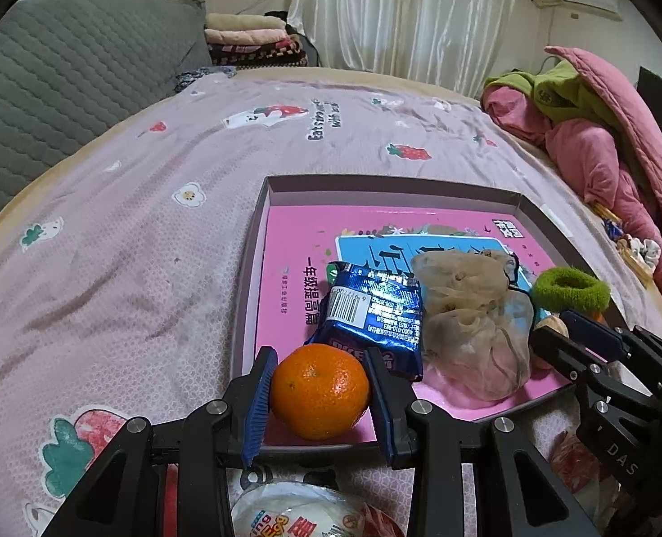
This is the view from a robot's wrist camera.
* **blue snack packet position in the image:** [372, 316]
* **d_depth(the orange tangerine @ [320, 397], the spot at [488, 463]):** 3.2 cm
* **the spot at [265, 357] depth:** 10.5 cm
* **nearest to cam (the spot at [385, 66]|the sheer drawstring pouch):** The sheer drawstring pouch
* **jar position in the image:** Not in view
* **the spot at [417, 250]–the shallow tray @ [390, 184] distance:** 8.3 cm
